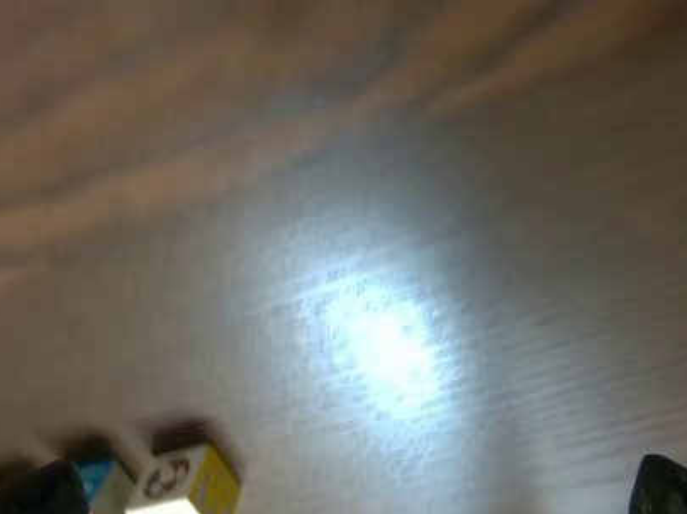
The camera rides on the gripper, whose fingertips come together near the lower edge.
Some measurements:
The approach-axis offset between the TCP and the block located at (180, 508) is 0.087m.
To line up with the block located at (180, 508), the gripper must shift left.
